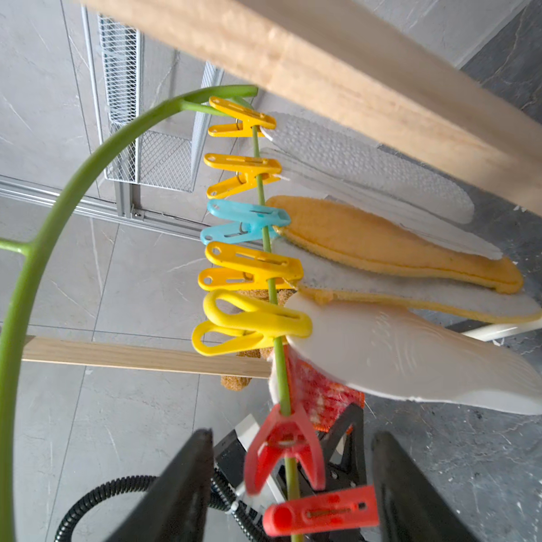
Prompt: Camera distance of the red clip at (286, 437)? Round it.
Response: The red clip at (286, 437) sits about 0.14 m away.

